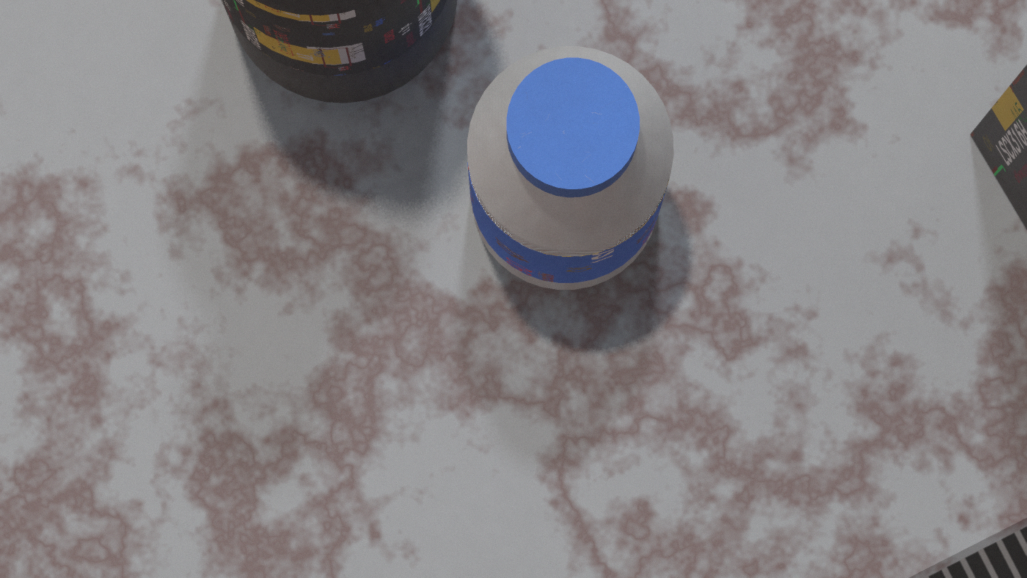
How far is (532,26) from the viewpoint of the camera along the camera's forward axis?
2.919 feet

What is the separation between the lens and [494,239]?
846 millimetres

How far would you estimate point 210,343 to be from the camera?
34.64 inches

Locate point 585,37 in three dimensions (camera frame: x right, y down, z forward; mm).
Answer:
(18, -65, 889)

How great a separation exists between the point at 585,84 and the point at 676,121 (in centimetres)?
11.7

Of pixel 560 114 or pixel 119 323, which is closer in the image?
pixel 560 114

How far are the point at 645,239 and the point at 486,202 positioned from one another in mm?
70

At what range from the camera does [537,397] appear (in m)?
0.878

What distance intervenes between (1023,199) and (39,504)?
0.261 meters

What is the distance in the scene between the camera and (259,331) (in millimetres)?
880

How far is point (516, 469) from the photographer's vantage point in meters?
0.876

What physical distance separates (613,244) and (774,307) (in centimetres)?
8.4

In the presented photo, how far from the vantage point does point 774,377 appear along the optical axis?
87.9 cm

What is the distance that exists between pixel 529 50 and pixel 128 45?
0.104m

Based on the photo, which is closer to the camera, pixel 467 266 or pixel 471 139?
pixel 471 139

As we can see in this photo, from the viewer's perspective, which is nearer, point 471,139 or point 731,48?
point 471,139

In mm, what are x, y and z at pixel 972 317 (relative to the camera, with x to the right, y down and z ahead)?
(117, 7, 881)

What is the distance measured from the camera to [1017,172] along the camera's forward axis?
2.810 ft

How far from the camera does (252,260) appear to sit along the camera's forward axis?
0.882 m

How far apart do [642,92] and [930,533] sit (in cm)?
15.1

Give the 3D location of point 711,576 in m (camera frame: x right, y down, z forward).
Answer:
(0.050, 0.073, 0.873)
